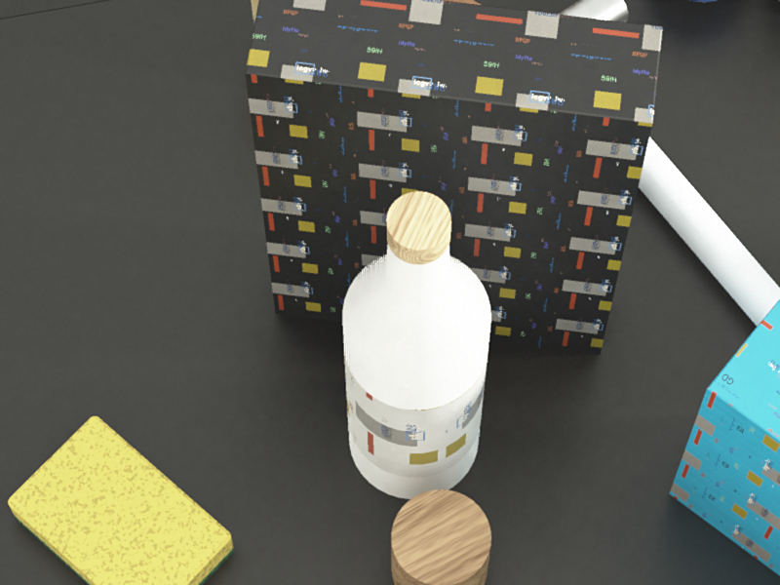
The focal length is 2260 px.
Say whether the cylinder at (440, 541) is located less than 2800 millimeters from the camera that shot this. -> Yes
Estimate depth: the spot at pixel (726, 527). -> Roughly 1289 millimeters
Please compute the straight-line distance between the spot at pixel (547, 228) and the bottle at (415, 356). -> Roughly 118 millimeters
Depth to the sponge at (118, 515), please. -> Roughly 1277 millimeters
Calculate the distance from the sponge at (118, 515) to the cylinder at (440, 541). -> Roughly 185 millimeters
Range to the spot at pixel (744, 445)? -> Roughly 1177 millimeters
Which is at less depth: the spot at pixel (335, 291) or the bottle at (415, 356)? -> The bottle at (415, 356)
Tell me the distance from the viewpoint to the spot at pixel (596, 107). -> Roughly 1073 millimeters
